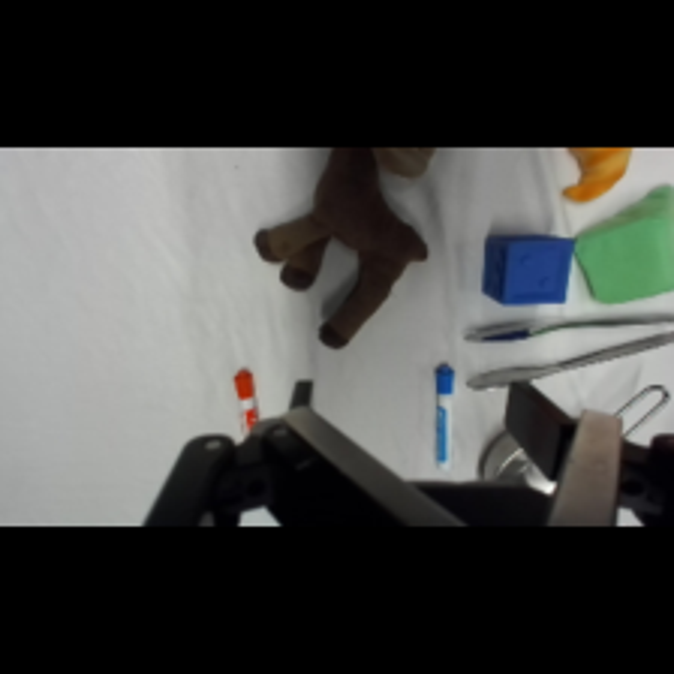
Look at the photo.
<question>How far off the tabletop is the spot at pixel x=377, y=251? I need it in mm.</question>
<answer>26</answer>
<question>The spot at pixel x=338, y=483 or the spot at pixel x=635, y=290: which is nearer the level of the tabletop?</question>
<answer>spot at pixel x=635, y=290</answer>
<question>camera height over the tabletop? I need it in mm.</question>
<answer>369</answer>
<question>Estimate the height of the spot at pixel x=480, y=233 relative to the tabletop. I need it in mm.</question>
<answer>0</answer>
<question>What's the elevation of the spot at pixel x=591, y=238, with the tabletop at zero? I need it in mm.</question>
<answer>17</answer>
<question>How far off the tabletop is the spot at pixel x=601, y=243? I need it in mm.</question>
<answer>20</answer>
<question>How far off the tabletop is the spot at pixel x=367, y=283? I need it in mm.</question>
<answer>43</answer>
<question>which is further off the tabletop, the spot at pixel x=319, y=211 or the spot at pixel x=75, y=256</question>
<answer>spot at pixel x=319, y=211</answer>
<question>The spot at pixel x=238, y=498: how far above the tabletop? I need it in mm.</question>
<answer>285</answer>
